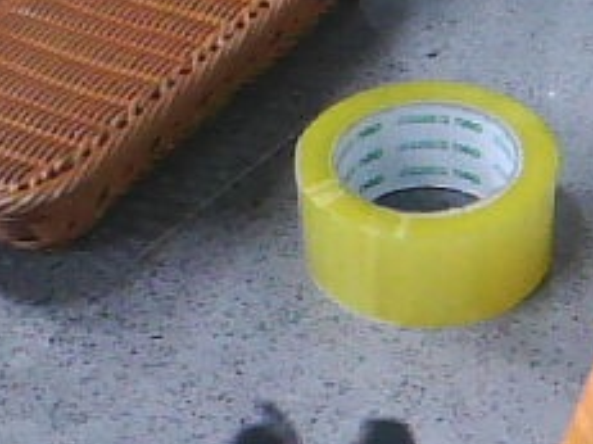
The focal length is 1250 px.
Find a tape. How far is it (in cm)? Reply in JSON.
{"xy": [427, 178], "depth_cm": 58.9}
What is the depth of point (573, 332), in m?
0.509
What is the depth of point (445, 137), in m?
0.574
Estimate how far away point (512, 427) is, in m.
0.472
